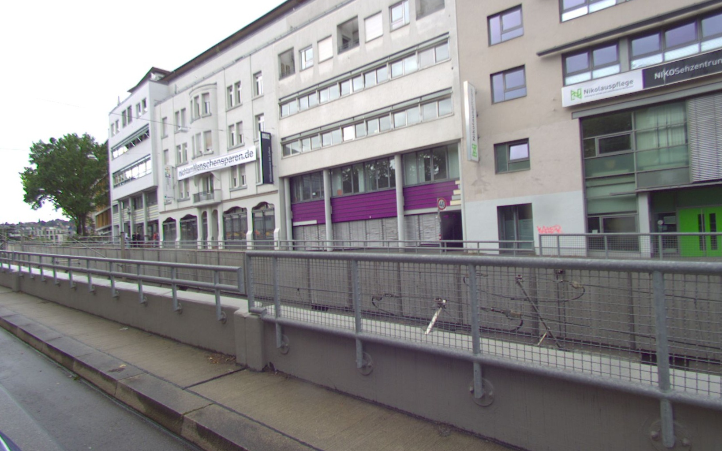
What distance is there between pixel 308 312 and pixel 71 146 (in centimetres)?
7212

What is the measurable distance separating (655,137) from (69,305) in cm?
2215

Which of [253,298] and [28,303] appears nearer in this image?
[28,303]

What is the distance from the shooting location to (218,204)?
130ft

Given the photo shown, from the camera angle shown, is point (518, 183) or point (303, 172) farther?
point (303, 172)

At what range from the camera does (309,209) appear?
33495 mm

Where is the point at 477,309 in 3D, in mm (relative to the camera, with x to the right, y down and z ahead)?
(3022, 2122, 11407)

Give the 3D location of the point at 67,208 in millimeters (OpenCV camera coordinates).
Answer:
(-46346, -2607, 69247)

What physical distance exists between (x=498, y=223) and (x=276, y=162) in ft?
61.2

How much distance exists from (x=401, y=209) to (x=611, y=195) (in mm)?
11539

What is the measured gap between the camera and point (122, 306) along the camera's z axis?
655 cm

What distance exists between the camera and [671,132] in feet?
62.3

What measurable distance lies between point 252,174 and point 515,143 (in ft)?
72.3

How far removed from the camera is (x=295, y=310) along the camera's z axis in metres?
16.2

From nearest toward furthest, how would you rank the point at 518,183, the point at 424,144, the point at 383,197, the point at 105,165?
the point at 518,183 → the point at 424,144 → the point at 383,197 → the point at 105,165

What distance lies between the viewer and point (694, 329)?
27.8 ft

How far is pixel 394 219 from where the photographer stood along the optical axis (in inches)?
1123

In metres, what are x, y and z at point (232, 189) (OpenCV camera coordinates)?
(-11.38, -3.11, 39.10)

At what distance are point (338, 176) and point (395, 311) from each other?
2015 cm

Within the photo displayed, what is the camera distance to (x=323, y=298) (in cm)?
1519

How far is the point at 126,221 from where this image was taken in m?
57.9

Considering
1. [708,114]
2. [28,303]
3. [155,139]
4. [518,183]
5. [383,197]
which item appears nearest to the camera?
[28,303]

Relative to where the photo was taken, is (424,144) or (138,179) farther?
(138,179)
